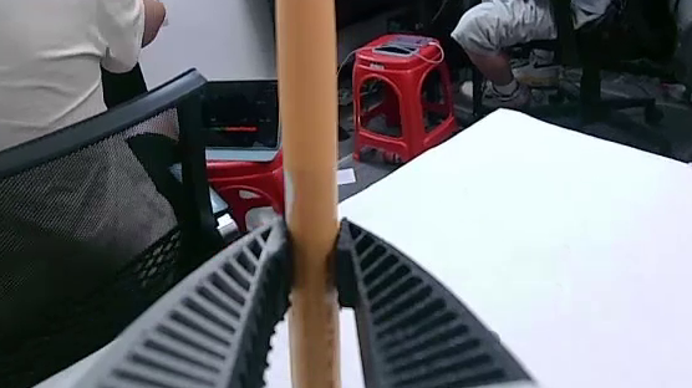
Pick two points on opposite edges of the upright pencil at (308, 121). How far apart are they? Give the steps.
True size ≈ 1.2 cm
Opposite edges: (281, 122), (337, 120)
Size in the image = sqrt((337 - 281)^2 + (122 - 120)^2) = 56 px
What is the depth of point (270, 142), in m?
1.673
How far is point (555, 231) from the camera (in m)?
0.602
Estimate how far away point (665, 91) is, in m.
2.465
